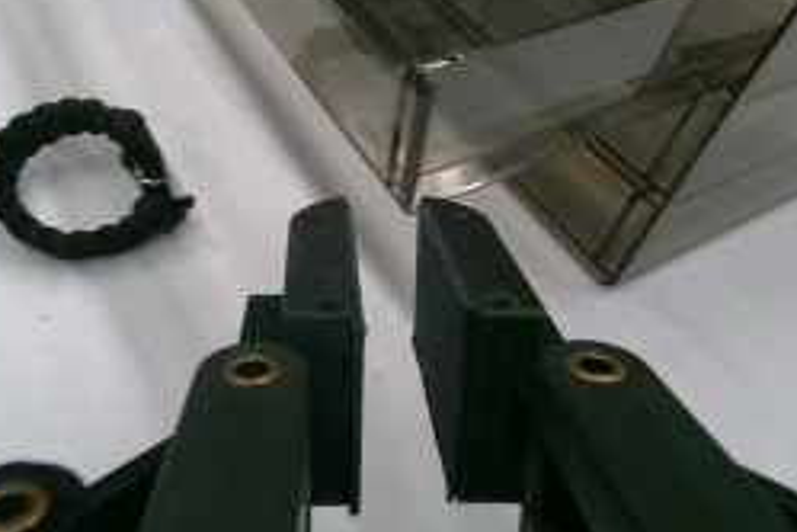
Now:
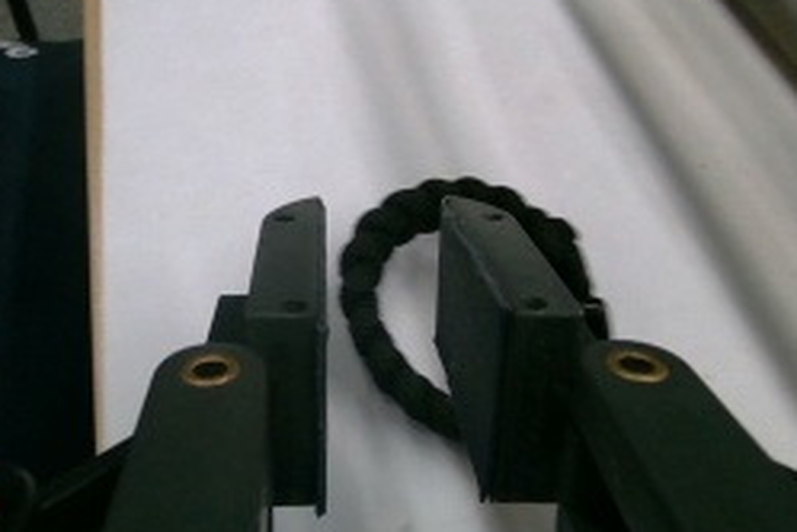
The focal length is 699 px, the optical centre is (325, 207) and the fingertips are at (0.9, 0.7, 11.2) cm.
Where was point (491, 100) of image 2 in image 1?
[116, 59]
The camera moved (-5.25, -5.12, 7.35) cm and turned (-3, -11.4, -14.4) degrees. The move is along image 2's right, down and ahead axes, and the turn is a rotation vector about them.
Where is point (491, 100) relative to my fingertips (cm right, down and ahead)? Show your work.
Same point in image 1: (116, 59)
Lens distortion: small
Without the rotation = (116, 59) rotated by (3, 11.4, 14.4) degrees = (304, -3)
Shift in x = 304 - 491 = -187 px
Pixels from centre = 304 - 325 = -21 px
Depth = (focal length * move right - pixels from centre * move ahead) / shift = (699 * (-5.25) - (-21) * 7.35) / (-187) = (-3669.75 - (-154.35)) / (-187) = -3515.4 / (-187) = 18.8 cm
Right of the camera = (x - centre x) * depth / focal length = (491 - 325) * 18.8 / 699 = 4.5 cm
Down from the camera = (y - centre y) * depth / focal length = (100 - 207) * 18.8 / 699 = -2.9 cm
Offset = (right, down, depth) - fingertips = (4.5, -2.9, 18.8) - (0.9, 0.7, 11.2) = (3.6, -3.6, 7.6) cm
If I closed now, would that point be between the fingertips? no
